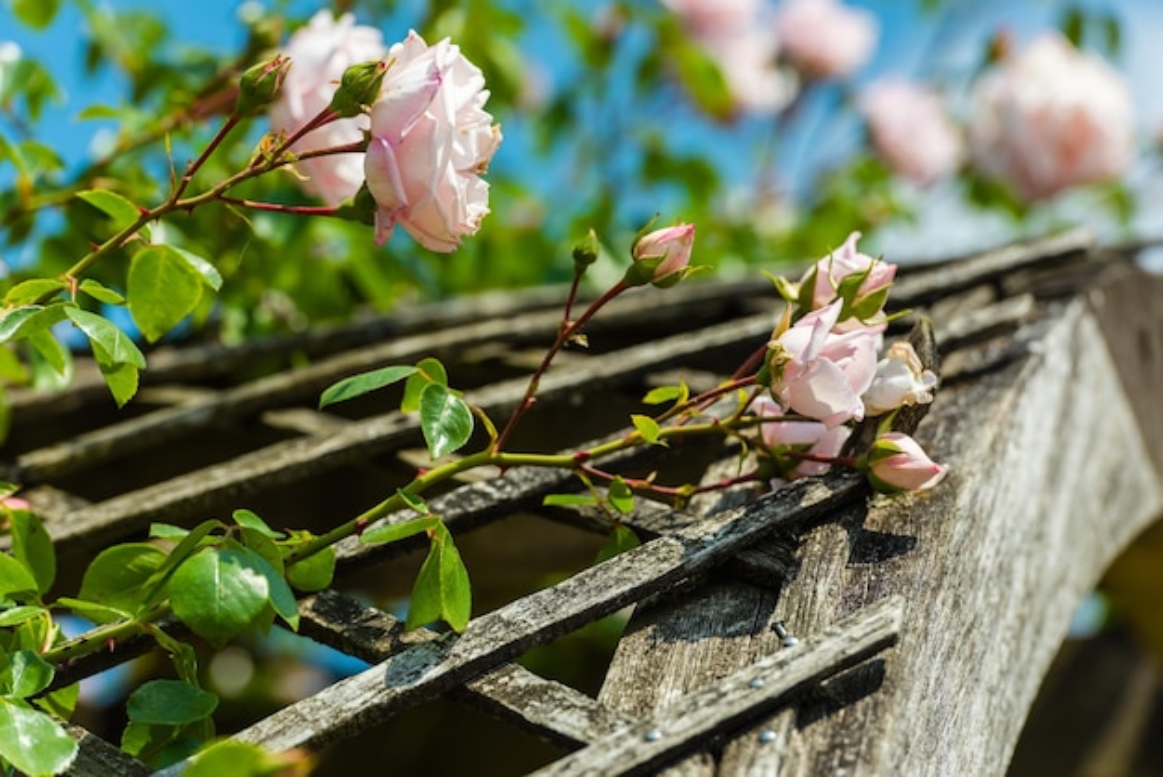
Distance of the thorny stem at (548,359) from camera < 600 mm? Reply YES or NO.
NO

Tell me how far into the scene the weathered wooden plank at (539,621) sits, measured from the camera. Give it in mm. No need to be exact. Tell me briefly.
The camera is 870 mm from the weathered wooden plank at (539,621).

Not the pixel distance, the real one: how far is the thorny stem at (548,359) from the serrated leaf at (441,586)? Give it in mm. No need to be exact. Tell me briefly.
Around 114 mm, point to point.

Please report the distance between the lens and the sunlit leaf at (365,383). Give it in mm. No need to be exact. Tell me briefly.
The sunlit leaf at (365,383) sits about 859 mm away.

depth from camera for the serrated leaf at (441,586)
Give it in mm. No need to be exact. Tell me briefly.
Close to 841 mm.

